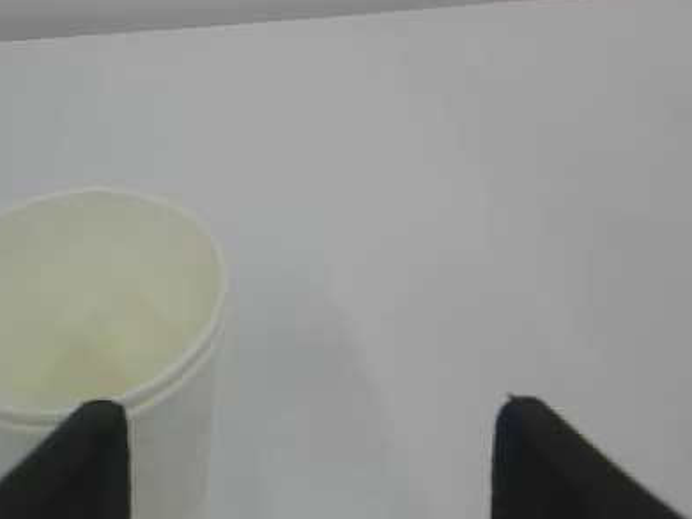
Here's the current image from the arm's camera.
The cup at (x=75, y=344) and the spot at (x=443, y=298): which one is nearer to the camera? cup at (x=75, y=344)
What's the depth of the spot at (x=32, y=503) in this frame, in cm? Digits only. 9
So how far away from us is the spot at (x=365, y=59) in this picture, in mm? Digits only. 467
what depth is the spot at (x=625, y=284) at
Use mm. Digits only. 340
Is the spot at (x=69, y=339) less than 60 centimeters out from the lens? Yes.
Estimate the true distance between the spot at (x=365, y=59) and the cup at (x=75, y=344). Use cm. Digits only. 28
